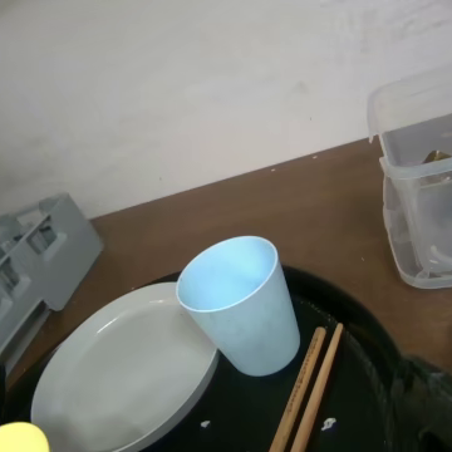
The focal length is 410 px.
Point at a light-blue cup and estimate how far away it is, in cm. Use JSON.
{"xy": [254, 322], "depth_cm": 26.5}
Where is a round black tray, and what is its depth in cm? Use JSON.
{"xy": [240, 406], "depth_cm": 29.1}
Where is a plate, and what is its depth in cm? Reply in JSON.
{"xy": [128, 372], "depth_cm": 37.3}
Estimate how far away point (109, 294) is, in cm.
51.6
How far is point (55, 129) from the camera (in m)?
0.697
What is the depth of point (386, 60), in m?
0.510
